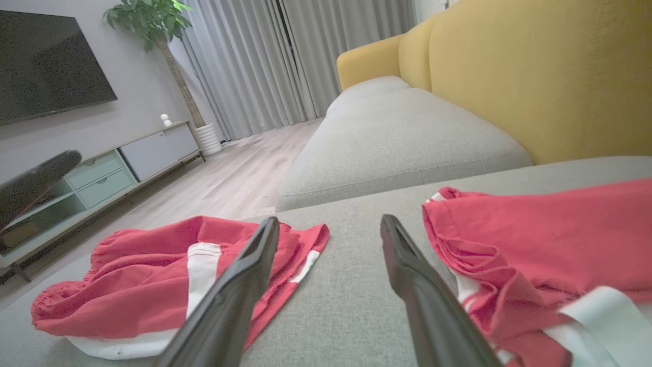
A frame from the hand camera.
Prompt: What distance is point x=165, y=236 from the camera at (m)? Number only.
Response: 0.30

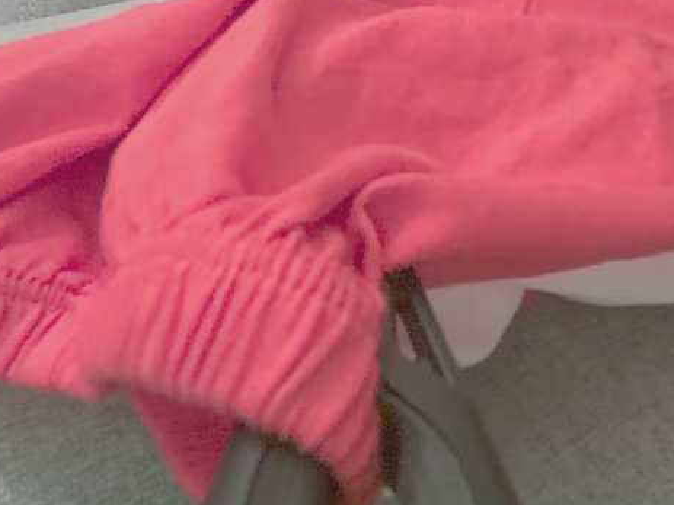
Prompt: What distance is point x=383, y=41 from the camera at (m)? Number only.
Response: 0.14

